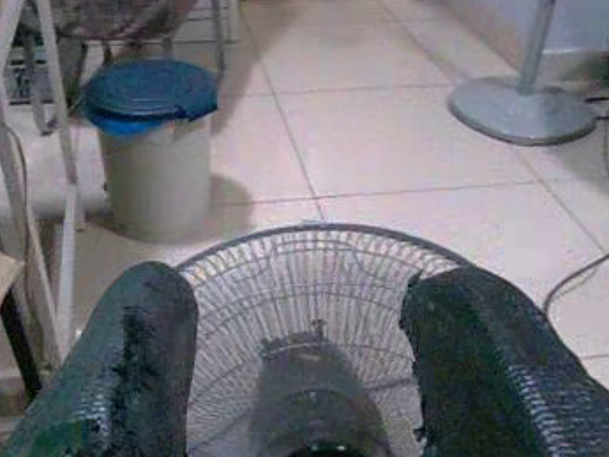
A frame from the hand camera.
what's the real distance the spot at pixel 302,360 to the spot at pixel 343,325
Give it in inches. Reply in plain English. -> A string stretched from the spot at pixel 302,360 to the spot at pixel 343,325 would measure 1.9 in.
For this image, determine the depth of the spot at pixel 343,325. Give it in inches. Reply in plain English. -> Along the camera's viewing axis, the spot at pixel 343,325 is 25.8 in out.
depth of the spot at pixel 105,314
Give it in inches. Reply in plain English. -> Along the camera's viewing axis, the spot at pixel 105,314 is 3.2 in out.
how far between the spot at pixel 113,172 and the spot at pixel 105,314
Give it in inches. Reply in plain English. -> The distance separating the spot at pixel 113,172 and the spot at pixel 105,314 is roughly 49.2 in.
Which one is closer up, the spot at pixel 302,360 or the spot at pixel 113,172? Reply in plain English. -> Measured from the camera, the closer of the spot at pixel 302,360 and the spot at pixel 113,172 is the spot at pixel 302,360.
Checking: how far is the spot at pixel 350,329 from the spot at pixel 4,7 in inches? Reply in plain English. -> The direct distance between the spot at pixel 350,329 and the spot at pixel 4,7 works out to 19.6 in.
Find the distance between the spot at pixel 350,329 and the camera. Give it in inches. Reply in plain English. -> As far as I can tell, the spot at pixel 350,329 is 25.8 in from the camera.
